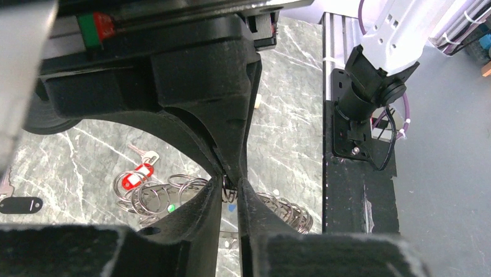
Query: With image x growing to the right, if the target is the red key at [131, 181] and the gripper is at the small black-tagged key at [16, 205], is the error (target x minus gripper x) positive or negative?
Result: Positive
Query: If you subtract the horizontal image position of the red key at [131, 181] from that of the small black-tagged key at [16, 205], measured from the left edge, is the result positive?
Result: No
